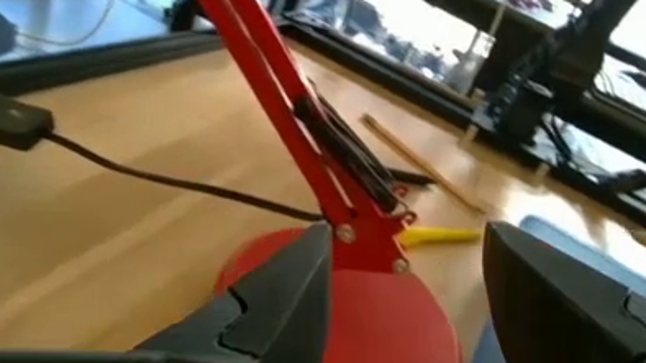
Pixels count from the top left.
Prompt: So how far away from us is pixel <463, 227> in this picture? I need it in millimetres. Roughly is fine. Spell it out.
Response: four hundred ninety-four millimetres

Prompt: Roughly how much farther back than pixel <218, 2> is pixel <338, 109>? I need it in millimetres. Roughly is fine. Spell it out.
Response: four hundred sixteen millimetres

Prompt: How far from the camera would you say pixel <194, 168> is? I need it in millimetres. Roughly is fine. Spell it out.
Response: four hundred four millimetres

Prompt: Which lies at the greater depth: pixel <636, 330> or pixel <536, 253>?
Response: pixel <536, 253>

